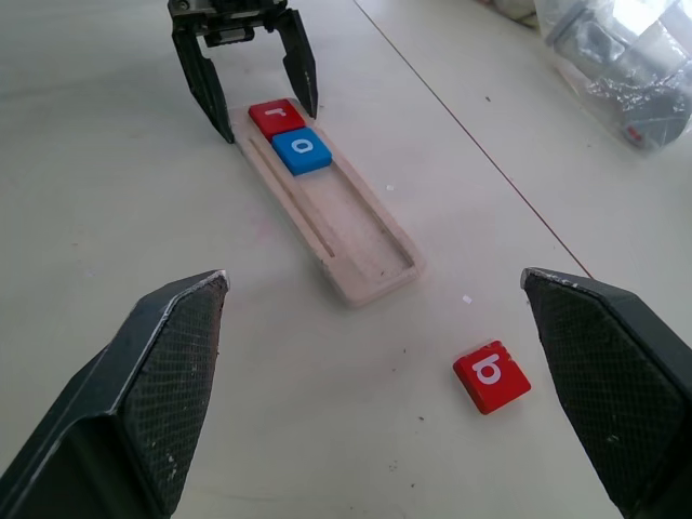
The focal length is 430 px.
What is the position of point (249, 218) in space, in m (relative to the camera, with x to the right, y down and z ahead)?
(-0.055, -0.024, 0.254)

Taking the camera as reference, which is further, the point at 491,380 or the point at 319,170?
the point at 319,170

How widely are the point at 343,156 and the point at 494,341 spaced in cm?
15.6

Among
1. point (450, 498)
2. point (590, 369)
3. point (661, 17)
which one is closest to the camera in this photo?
point (590, 369)

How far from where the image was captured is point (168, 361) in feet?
0.224

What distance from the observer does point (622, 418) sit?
0.220 feet

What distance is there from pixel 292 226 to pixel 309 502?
14.6 cm

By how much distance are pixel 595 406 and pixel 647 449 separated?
1.2 centimetres

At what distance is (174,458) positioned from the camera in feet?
0.225

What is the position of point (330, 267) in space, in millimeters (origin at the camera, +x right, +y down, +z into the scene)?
(-6, 5, 244)

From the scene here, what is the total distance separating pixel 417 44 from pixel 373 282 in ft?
0.915

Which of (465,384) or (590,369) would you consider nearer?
(590,369)

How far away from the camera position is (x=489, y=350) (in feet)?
0.744

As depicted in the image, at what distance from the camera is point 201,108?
29.9cm

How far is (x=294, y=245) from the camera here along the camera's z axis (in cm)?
24.9

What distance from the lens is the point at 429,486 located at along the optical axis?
7.47 inches

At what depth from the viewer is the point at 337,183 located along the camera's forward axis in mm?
282

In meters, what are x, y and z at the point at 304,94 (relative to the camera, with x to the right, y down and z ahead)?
(-0.026, -0.118, 0.304)

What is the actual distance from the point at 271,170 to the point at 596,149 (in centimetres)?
28.1

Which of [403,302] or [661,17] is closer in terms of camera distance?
[403,302]

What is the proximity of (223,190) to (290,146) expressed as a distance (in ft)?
0.182

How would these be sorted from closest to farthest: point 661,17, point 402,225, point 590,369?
point 590,369 < point 402,225 < point 661,17

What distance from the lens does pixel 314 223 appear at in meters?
0.260
